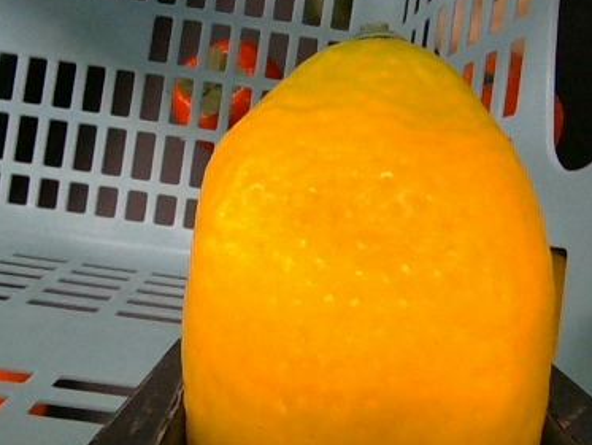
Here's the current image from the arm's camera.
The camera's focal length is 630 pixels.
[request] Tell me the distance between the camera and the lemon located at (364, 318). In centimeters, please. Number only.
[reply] 6.6
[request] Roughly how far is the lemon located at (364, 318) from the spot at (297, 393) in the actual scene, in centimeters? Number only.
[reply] 1.1
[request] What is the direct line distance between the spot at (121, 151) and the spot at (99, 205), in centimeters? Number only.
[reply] 2.8
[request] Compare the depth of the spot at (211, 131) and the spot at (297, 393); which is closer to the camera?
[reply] spot at (297, 393)
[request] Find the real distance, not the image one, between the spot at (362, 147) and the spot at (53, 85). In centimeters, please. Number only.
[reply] 26.7
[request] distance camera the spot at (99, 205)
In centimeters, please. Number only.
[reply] 30.8
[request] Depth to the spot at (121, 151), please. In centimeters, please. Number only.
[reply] 30.8
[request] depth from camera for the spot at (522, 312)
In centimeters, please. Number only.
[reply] 6.9
